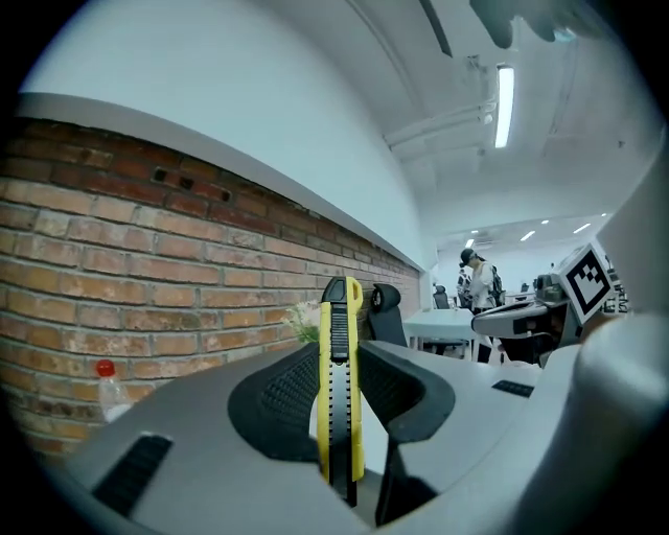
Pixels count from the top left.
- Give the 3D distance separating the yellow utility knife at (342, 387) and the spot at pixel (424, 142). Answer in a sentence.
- My estimate is 2.661 metres.
